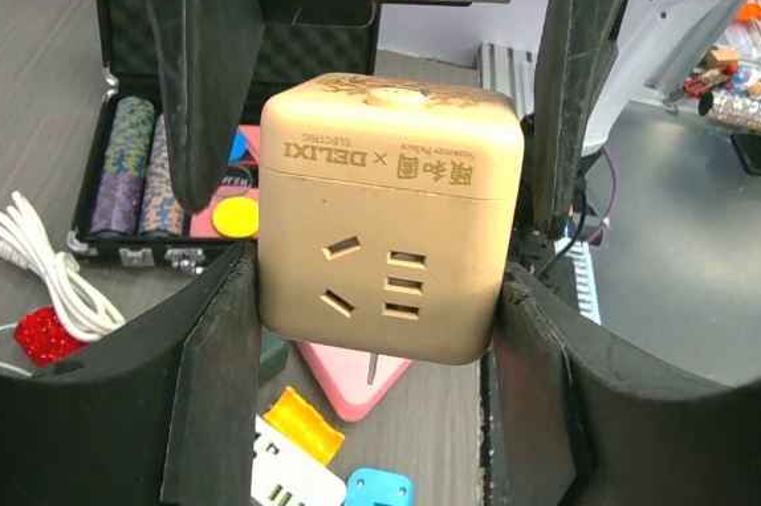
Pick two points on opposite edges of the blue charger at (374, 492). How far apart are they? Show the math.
Physical size ≈ 5.5 cm
Endpoints: (348, 492), (414, 492)
Apparent size = 414 - 348 = 66 px
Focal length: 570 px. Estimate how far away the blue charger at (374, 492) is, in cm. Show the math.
Depth = focal length * physical size / apparent size = 570 * 5.5 / 66 = 47.5 cm
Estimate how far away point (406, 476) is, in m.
0.494
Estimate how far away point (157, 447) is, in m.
0.068
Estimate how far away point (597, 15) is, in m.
0.126
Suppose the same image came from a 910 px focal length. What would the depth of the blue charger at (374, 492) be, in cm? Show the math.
Depth = focal length * physical size / apparent size = 910 * 5.5 / 66 = 75.8 cm
